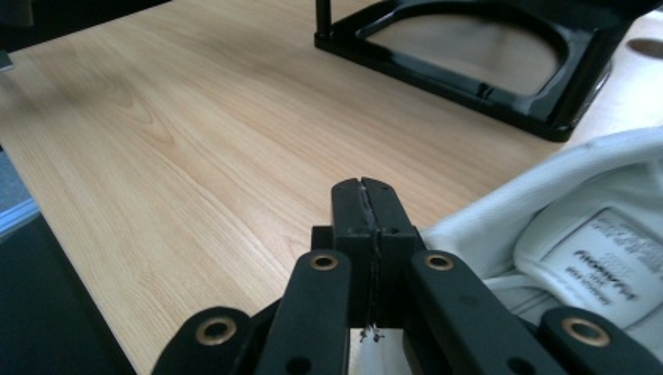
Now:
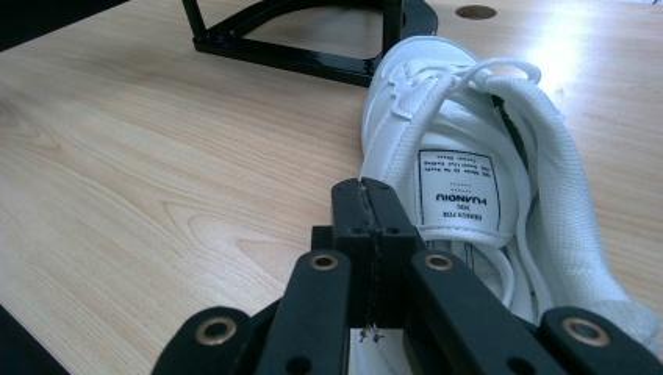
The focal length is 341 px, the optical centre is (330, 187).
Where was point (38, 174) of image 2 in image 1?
[151, 170]
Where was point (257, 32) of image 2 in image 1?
[382, 35]
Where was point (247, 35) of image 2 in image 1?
[372, 37]
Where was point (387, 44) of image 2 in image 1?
[574, 88]
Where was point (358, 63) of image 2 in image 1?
[517, 99]
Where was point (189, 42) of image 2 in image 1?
[309, 37]
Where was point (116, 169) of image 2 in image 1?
[233, 182]
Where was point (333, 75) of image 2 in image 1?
[483, 108]
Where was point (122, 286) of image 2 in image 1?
hidden
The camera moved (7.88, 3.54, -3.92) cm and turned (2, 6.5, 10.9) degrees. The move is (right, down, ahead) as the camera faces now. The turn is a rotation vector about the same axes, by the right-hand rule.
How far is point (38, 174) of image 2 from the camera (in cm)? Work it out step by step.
Match in image 1: (151, 170)
Lens distortion: small
Without the rotation = (151, 170) rotated by (-2, -6.5, -10.9) degrees = (100, 221)
Shift in x = 100 - 38 = 62 px
Pixels from centre = 100 - 330 = -230 px
Depth = (focal length * move right - pixels from centre * move ahead) / shift = (341 * 7.88 - (-230) * (-3.92)) / 62 = (2687.08 - 901.6) / 62 = 1785.48 / 62 = 28.8 cm
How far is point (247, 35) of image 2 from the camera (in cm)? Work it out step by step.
Match in image 1: (372, 37)
Lens distortion: small
Without the rotation = (372, 37) rotated by (-2, -6.5, -10.9) degrees = (306, 50)
Shift in x = 306 - 247 = 59 px
Pixels from centre = 306 - 330 = -24 px
Depth = (focal length * move right - pixels from centre * move ahead) / shift = (341 * 7.88 - (-24) * (-3.92)) / 59 = (2687.08 - 94.08) / 59 = 2593 / 59 = 43.9 cm
